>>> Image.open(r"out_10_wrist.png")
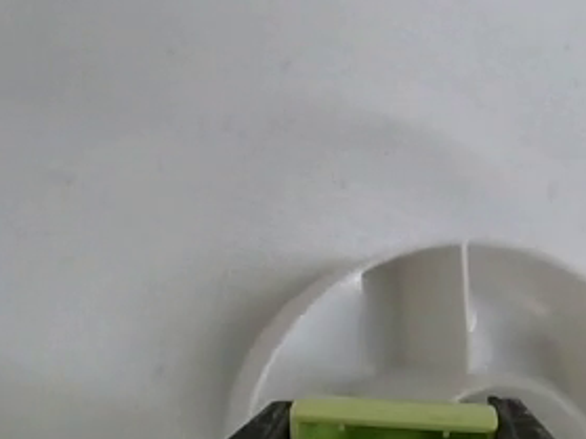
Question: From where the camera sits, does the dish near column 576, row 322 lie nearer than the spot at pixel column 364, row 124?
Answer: yes

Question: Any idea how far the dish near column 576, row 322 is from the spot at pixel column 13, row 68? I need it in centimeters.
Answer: 22.7 cm

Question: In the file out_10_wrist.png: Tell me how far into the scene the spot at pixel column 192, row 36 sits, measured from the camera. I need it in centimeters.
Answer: 34.5 cm

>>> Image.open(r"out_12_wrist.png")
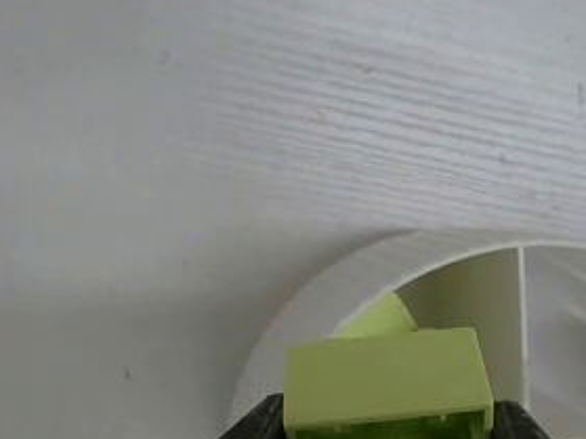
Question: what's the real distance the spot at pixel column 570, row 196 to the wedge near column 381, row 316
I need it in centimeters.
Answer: 12.0 cm

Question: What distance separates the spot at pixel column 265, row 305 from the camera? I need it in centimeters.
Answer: 28.2 cm

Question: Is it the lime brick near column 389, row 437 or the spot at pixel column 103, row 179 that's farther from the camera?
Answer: the spot at pixel column 103, row 179

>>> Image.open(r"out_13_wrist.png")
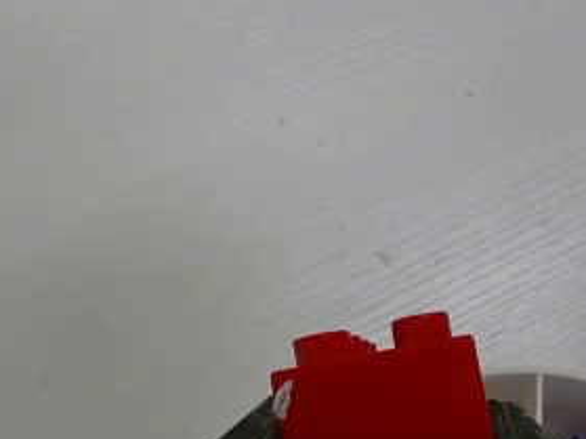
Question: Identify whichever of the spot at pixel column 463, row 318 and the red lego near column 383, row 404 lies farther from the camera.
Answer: the spot at pixel column 463, row 318

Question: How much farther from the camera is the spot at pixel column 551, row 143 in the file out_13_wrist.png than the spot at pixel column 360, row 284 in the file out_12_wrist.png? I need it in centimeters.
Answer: 11.0 cm

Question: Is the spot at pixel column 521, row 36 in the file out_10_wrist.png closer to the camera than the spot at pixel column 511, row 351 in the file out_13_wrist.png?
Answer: no

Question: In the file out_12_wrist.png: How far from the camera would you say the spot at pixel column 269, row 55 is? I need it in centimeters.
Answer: 27.8 cm

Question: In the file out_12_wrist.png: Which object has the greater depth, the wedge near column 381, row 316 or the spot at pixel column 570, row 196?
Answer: the spot at pixel column 570, row 196

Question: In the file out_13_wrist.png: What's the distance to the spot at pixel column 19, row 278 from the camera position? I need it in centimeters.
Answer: 31.0 cm

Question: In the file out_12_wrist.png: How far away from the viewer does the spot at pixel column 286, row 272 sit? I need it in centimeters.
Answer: 28.2 cm

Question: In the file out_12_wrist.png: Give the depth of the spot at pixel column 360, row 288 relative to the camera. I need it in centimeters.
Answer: 21.1 cm

